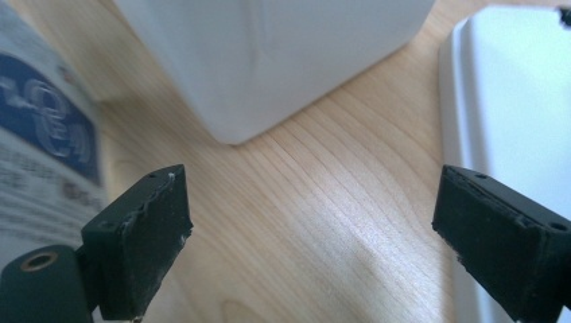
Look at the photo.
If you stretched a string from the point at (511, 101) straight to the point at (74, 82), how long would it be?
Around 23.8cm.
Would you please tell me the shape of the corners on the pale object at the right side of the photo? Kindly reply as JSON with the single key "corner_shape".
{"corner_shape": "rounded"}
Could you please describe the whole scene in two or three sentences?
A close view looks down on a light wood-grain surface, with two black gripper fingers reaching in from the lower left and lower right. Plain white objects with rounded corners stand at the top and on the right. On the left is a blurry pale object with dark blue markings.
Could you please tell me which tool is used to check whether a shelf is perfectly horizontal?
A spirit level.
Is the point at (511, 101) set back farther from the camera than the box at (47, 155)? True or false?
True.
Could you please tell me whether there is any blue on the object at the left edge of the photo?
Yes, there is.
